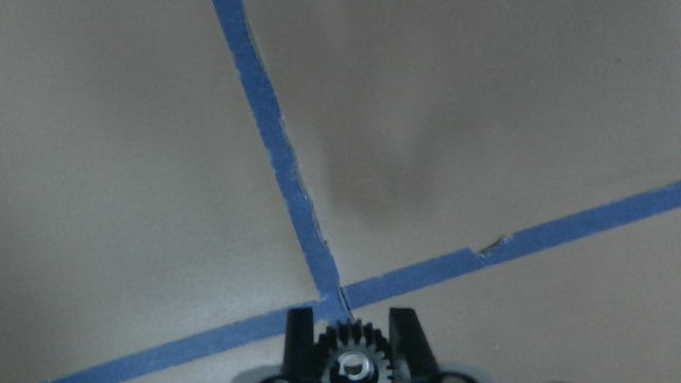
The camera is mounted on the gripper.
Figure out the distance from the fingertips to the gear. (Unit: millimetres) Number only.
14
